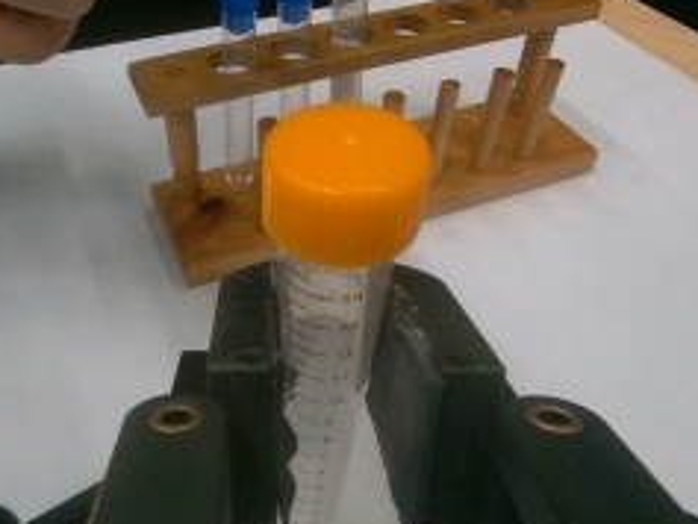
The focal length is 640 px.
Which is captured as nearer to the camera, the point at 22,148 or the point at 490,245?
the point at 490,245

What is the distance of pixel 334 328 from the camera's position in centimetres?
7.9

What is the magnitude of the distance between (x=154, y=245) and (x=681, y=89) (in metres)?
0.36

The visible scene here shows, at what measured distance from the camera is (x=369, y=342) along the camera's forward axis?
0.277 ft

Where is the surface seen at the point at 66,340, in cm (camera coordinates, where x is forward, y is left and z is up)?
(27.3, 12.7, -3.5)

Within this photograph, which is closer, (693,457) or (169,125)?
(693,457)

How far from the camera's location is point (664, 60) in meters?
0.53

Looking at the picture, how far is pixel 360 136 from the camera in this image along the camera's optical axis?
65 mm

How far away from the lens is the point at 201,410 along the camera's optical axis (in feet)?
0.22

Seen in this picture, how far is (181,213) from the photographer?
0.32 metres

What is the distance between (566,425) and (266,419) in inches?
1.28

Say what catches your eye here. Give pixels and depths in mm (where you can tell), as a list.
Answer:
- orange cap [343,181]: 60 mm
- wooden rack [443,139]

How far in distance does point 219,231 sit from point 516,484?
0.26 metres

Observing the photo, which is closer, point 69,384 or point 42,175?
point 69,384

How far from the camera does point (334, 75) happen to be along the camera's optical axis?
29.7 centimetres

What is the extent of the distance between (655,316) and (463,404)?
0.27 metres

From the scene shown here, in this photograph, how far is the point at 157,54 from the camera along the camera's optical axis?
462mm

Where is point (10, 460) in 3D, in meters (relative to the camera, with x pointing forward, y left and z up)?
(0.230, 0.131, -0.077)
